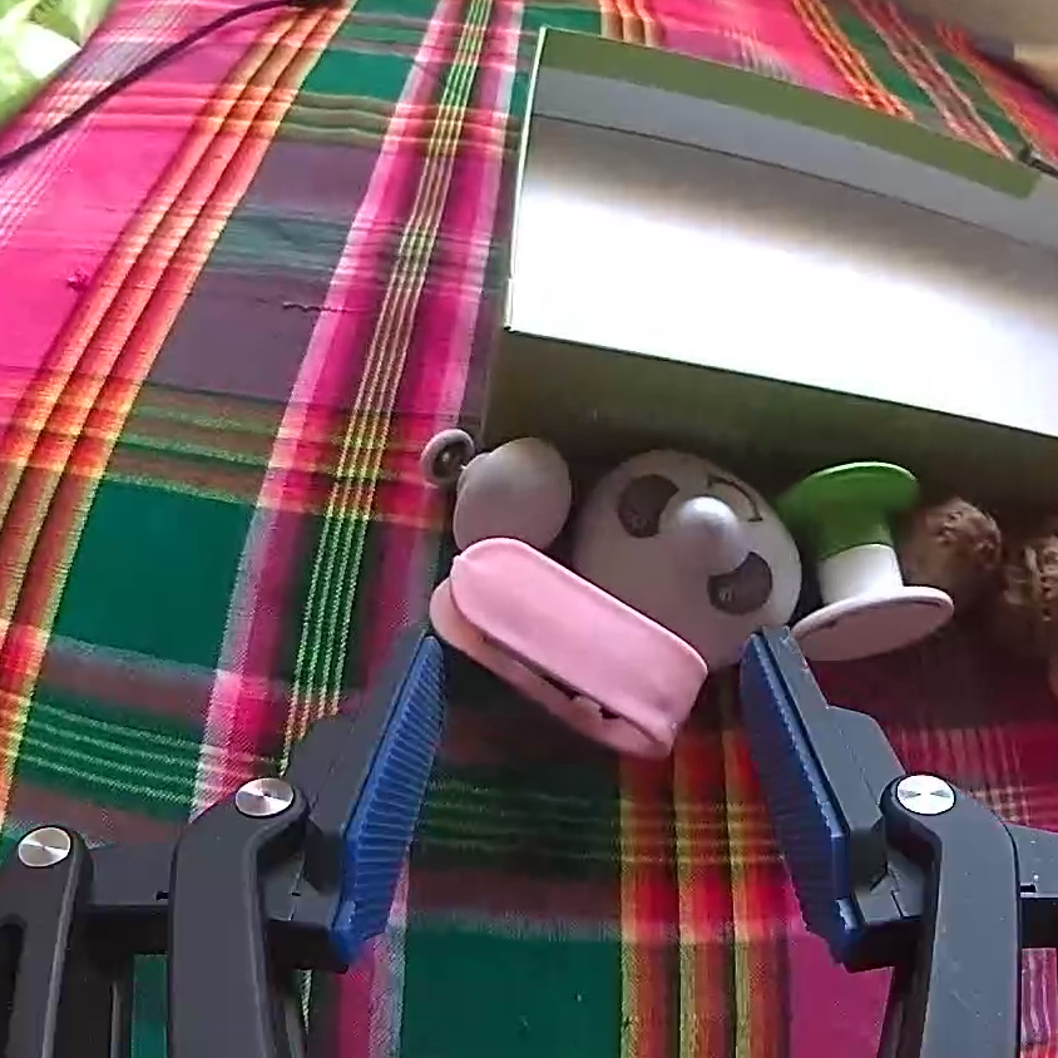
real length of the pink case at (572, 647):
5 centimeters
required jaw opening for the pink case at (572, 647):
2 centimeters
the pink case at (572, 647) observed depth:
12 centimeters
